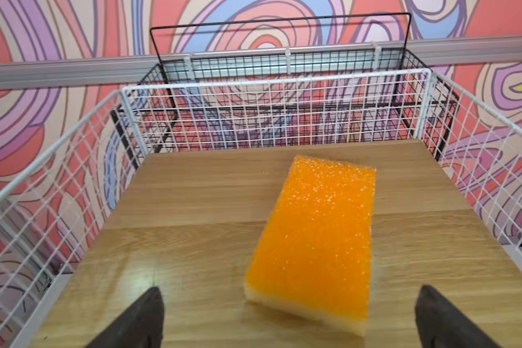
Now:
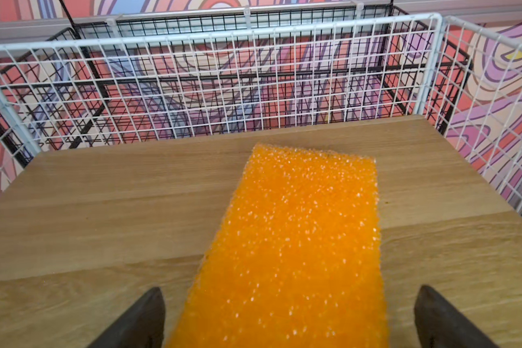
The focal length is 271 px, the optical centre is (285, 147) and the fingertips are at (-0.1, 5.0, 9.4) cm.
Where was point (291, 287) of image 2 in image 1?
[318, 234]
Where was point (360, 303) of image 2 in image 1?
[355, 247]
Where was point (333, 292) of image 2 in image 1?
[342, 239]
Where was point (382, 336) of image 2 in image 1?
[366, 266]
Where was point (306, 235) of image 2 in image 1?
[328, 210]
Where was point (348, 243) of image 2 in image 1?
[352, 215]
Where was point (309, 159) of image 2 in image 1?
[331, 166]
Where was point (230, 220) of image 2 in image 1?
[282, 199]
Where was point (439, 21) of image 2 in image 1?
[429, 74]
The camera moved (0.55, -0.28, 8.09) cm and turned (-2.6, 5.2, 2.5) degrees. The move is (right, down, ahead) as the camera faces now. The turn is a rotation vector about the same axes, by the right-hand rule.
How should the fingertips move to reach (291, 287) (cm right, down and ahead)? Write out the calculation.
In image 1: (318, 234)
Lens distortion: small
Corrected for the turn = (318, 234) rotated by (2.6, -5.2, -2.5) degrees = (296, 219)
Parallax in y = 219 - 287 = -68 px
Pixels from centre = 219 - 147 = 72 px
Depth = (focal length * move down - pixels from centre * move ahead) / parallax = (271 * (-0.28) - 72 * 8.09) / (-68) = (-75.88 - 582.48) / (-68) = -658.36 / (-68) = 9.7 cm
Right of the camera: about 0.2 cm
Down from the camera: about 4.7 cm
From the fingertips = (right, down, depth) - fingertips = (0.2, 4.7, 9.7) - (-0.1, 5.0, 9.4) = (0.3, -0.3, 0.3) cm
If I closed now, would that point be between the fingertips? yes
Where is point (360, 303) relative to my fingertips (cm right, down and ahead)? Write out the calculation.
In image 1: (355, 247)
Lens distortion: small
Corrected for the turn = (355, 247) rotated by (2.6, -5.2, -2.5) degrees = (332, 229)
Parallax in y = 229 - 303 = -74 px
Pixels from centre = 229 - 147 = 82 px
Depth = (focal length * move down - pixels from centre * move ahead) / parallax = (271 * (-0.28) - 82 * 8.09) / (-74) = (-75.88 - 663.38) / (-74) = -739.26 / (-74) = 10.0 cm
Right of the camera: about 2.8 cm
Down from the camera: about 5.4 cm
From the fingertips = (right, down, depth) - fingertips = (2.8, 5.4, 10.0) - (-0.1, 5.0, 9.4) = (2.9, 0.4, 0.6) cm
If I closed now, would that point be between the fingertips? maybe
